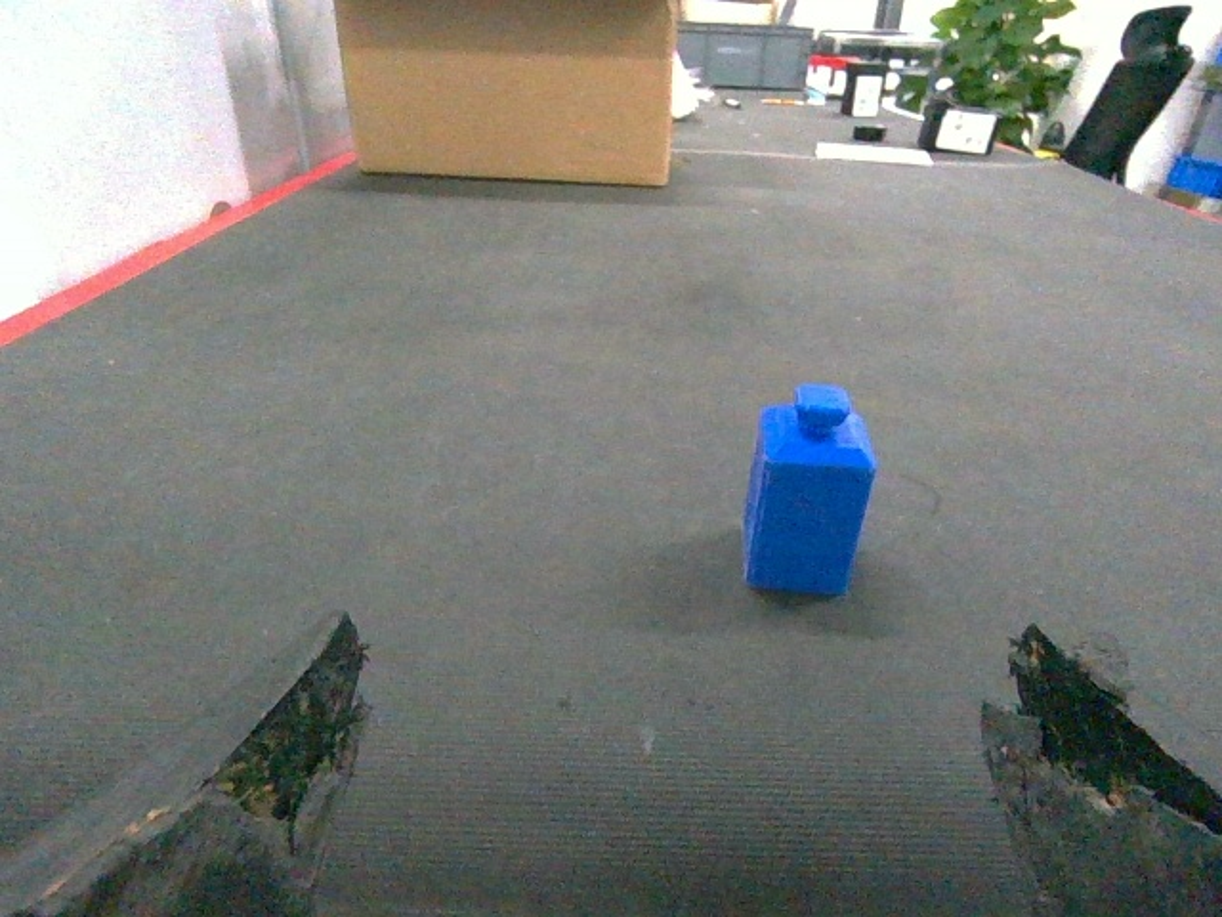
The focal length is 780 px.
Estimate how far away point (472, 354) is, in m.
0.57
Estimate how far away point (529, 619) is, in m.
0.33
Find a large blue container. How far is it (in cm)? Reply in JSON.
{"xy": [812, 472], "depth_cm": 31.4}
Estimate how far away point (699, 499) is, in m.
0.41
